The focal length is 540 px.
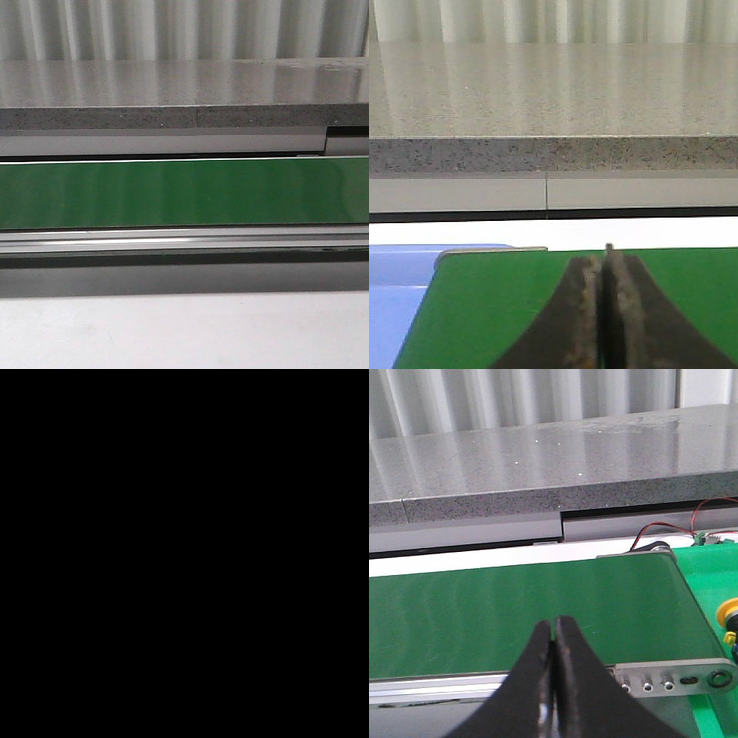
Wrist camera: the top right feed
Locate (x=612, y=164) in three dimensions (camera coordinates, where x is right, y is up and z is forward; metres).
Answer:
(0.062, 0.021, 0.563)

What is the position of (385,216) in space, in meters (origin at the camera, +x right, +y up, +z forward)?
(-0.179, -0.033, 0.606)

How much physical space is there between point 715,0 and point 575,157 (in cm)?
64.7

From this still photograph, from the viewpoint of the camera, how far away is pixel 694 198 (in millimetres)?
581

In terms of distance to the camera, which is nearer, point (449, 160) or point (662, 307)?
point (662, 307)

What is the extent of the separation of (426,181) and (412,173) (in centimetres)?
1.7

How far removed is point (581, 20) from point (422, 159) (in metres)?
0.62

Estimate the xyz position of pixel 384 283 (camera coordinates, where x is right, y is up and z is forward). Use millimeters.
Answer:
(-143, -84, 482)

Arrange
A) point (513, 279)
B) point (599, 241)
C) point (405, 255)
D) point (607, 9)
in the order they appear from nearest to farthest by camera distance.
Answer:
point (513, 279), point (405, 255), point (599, 241), point (607, 9)

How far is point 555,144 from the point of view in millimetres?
556

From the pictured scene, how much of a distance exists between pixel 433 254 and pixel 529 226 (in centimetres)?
12.5

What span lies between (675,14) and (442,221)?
66.3cm

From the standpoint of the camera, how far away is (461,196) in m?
0.59

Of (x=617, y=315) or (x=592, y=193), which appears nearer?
(x=617, y=315)

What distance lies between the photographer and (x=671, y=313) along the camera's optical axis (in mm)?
91

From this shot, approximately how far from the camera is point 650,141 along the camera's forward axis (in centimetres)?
54.9

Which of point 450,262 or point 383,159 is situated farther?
point 383,159

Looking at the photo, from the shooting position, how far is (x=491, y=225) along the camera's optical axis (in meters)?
0.58

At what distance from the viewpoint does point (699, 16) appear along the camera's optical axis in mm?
1047

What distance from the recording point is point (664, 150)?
21.76 inches

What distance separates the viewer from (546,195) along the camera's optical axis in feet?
1.94

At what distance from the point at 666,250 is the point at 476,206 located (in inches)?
10.50

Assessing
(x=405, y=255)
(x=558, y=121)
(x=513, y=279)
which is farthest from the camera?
(x=558, y=121)
